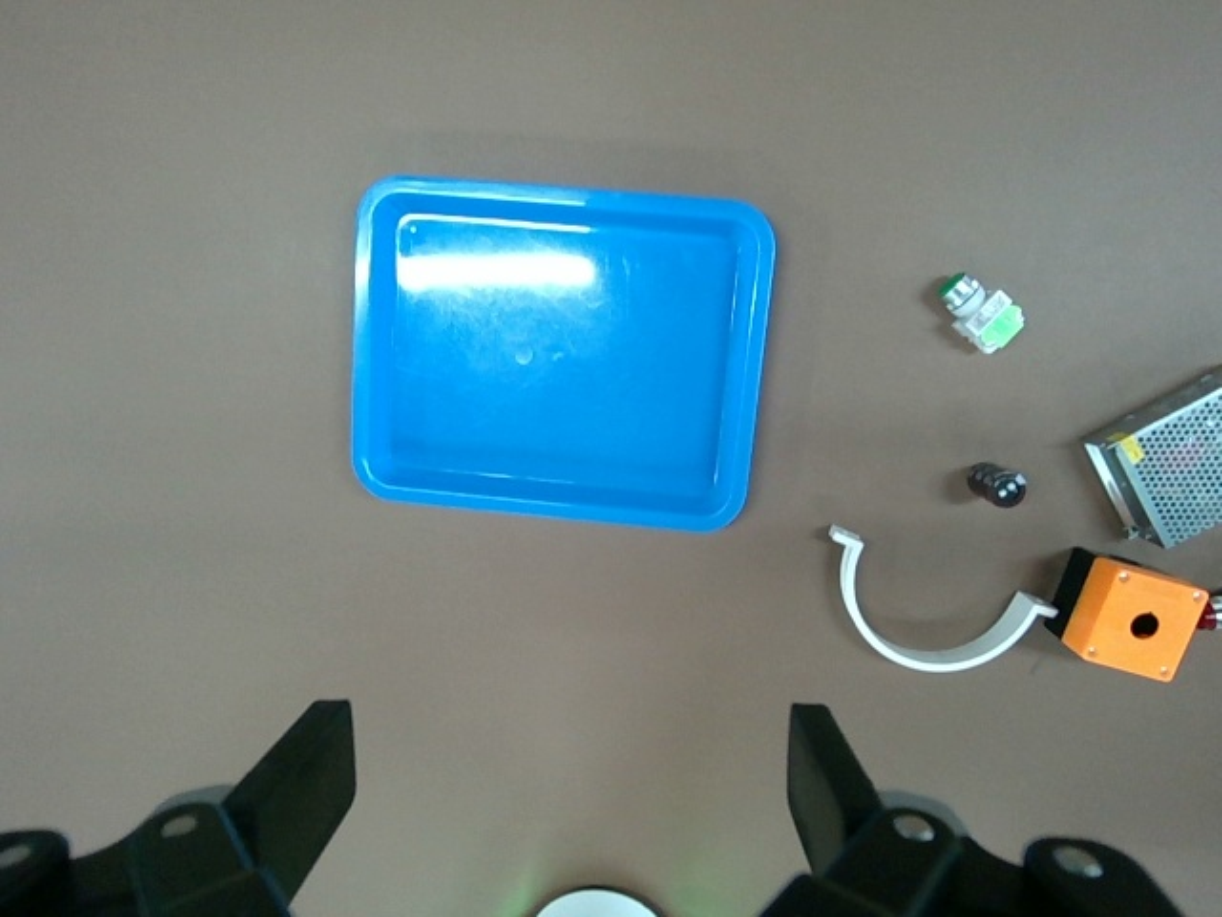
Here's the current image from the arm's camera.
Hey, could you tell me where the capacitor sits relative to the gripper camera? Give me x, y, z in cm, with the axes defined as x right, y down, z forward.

(30.4, 1.5, 57.9)

